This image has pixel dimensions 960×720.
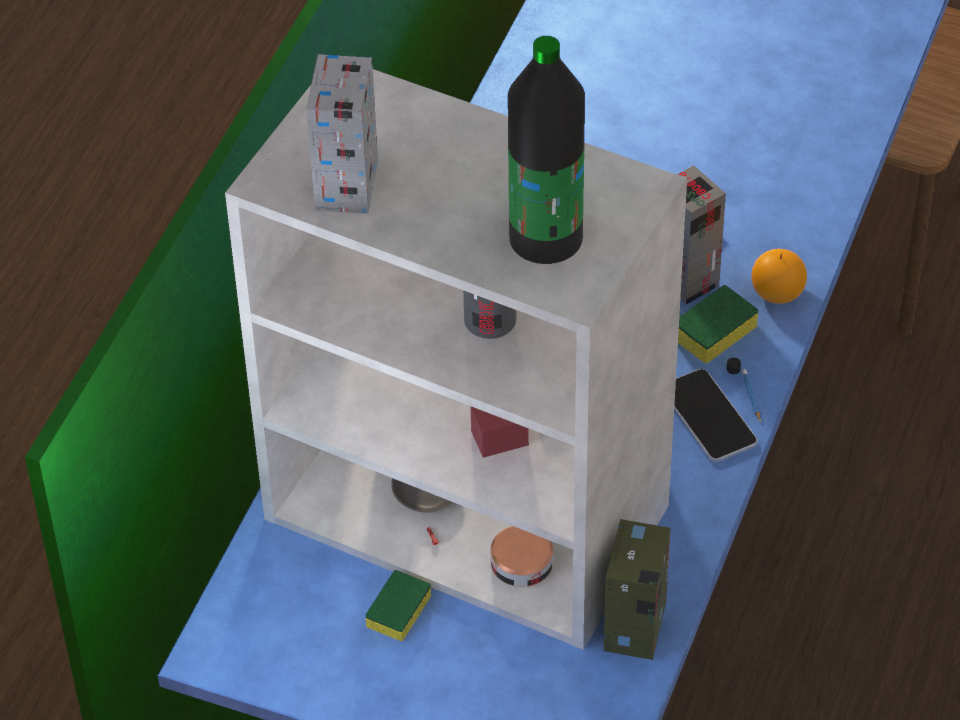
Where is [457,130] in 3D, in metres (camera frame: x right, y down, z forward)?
(-0.028, -0.284, 3.481)

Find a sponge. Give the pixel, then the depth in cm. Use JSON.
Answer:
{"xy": [716, 323], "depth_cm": 407.9}

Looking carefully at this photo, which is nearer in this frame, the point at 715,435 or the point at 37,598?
the point at 715,435

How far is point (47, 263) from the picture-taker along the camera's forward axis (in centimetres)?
547.5

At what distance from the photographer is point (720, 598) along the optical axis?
492.3 centimetres

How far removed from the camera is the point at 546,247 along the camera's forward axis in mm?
3309

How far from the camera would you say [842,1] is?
4.58 metres

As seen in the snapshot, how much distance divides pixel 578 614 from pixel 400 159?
26.42 inches

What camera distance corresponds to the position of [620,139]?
4.38 metres

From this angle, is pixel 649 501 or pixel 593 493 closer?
pixel 593 493

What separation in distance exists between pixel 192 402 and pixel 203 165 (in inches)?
70.82

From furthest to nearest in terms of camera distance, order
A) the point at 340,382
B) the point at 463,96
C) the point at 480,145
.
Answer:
the point at 463,96 > the point at 340,382 > the point at 480,145

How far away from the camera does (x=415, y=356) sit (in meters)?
3.52

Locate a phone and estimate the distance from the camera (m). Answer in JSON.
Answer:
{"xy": [711, 417], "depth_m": 4.002}

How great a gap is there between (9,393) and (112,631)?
149.4cm

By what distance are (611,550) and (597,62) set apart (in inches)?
42.35

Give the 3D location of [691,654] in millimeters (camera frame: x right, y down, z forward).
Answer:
(365, 508, 4846)

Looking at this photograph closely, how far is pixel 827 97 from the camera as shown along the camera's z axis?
4.44 m

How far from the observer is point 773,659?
4.84m
